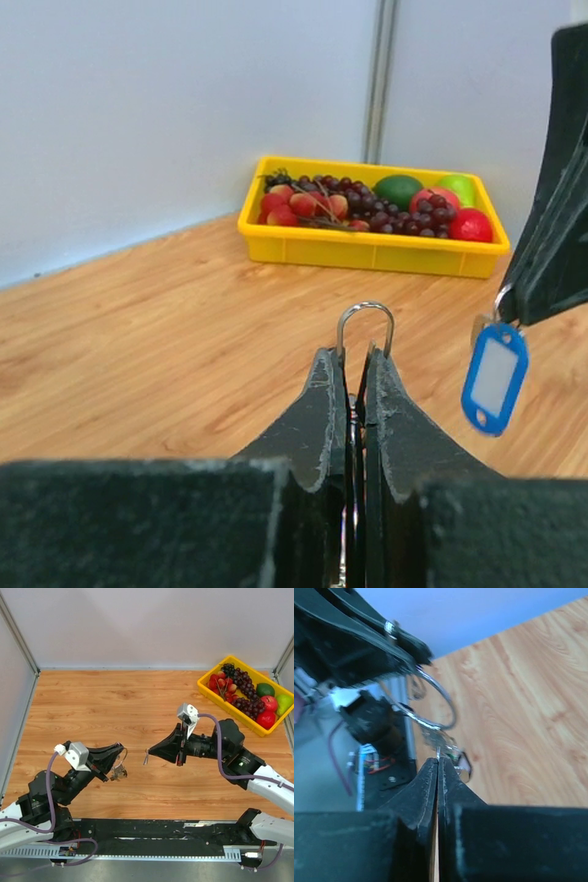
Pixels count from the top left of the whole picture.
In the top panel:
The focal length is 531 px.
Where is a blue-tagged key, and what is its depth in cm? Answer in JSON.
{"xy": [495, 375], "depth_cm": 19.5}
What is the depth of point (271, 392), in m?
0.552
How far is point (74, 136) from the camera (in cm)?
64.8
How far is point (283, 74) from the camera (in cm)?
83.1
